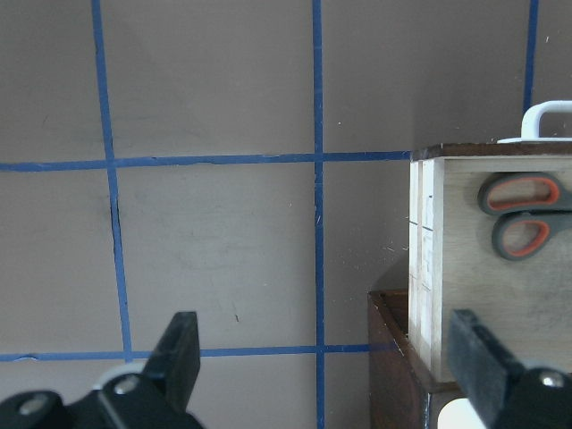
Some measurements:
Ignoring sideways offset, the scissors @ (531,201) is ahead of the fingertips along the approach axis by 0.223 m.
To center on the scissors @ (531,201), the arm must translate right.
